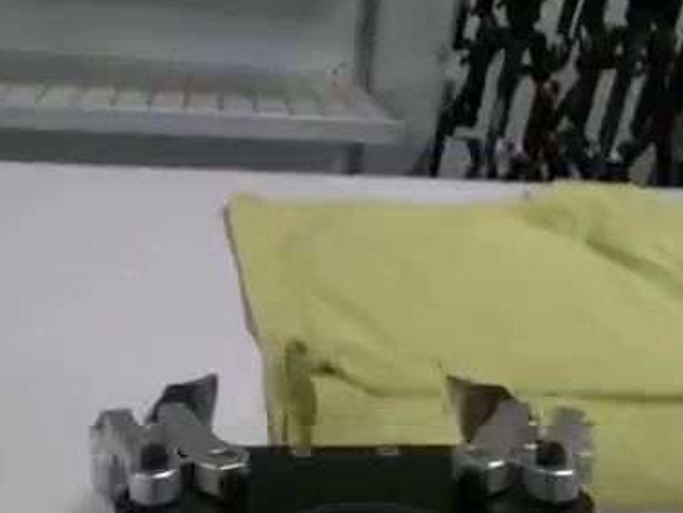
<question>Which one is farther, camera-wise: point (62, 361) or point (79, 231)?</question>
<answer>My answer is point (79, 231).</answer>
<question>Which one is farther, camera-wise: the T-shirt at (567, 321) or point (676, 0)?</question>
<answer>My answer is point (676, 0).</answer>
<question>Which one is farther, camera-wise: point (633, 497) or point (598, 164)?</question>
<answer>My answer is point (598, 164).</answer>
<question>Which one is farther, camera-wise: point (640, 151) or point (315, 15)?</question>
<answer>My answer is point (640, 151).</answer>
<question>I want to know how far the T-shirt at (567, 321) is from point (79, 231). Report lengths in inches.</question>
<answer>The distance is about 12 inches.</answer>
